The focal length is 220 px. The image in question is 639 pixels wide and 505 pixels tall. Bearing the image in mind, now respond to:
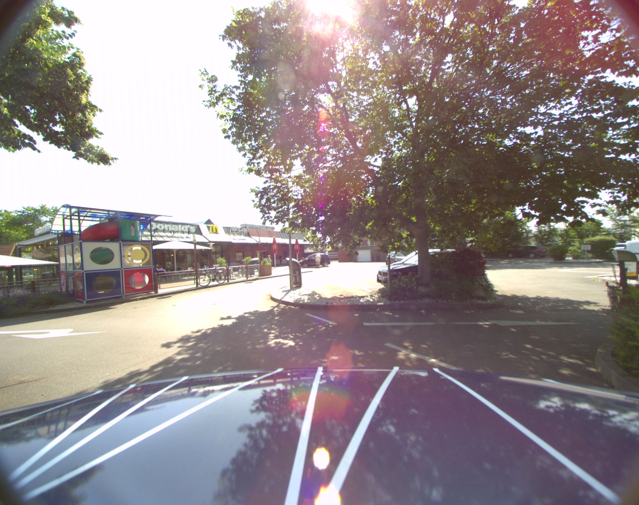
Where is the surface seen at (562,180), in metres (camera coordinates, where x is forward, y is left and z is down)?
(4.52, -4.87, -1.51)

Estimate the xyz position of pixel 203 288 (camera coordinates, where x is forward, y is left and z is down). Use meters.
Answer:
(12.54, 6.55, 1.87)

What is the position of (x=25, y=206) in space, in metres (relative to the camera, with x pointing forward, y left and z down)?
(26.17, 34.50, -5.64)

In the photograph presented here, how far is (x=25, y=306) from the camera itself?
27.3ft

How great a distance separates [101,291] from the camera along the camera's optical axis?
1047 cm

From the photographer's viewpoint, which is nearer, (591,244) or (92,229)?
(92,229)

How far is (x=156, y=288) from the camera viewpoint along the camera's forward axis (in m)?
10.9

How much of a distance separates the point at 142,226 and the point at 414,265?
48.5 feet

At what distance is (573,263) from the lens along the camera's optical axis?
779 inches

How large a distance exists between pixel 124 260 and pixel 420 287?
12.4m

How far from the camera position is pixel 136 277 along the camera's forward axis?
12.6m

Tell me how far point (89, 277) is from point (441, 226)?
1407 cm

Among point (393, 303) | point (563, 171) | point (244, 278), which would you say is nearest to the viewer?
point (563, 171)

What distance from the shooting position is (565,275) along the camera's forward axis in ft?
43.1

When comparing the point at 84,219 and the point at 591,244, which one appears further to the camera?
the point at 591,244

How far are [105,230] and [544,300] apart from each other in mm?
17597

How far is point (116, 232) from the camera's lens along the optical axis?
10.0 m

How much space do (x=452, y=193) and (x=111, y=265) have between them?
1410 centimetres

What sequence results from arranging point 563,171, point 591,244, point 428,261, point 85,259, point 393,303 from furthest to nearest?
point 591,244 > point 85,259 > point 428,261 > point 393,303 > point 563,171

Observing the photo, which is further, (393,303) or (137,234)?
(137,234)

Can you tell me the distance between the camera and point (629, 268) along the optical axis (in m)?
9.57

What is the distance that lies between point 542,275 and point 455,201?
10978 mm

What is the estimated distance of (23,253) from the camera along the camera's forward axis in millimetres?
15130
